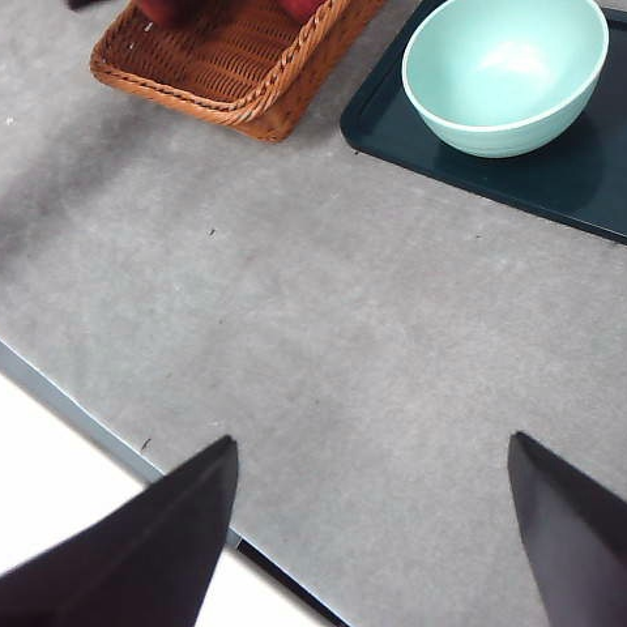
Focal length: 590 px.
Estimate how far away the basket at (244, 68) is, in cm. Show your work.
Real span ≈ 18.6 cm
Edges: (92, 70), (329, 70)
Apparent span = 329 - 92 = 237 px
Distance from the camera = focal length * real span / apparent span = 590 * 18.6 / 237 = 46.3 cm
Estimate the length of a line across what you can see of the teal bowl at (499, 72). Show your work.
Real span ≈ 11.2 cm
Edges: (402, 79), (597, 79)
Apparent span = 597 - 402 = 195 px
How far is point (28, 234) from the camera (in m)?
0.501
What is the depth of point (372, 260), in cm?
38.7
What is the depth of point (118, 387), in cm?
40.6
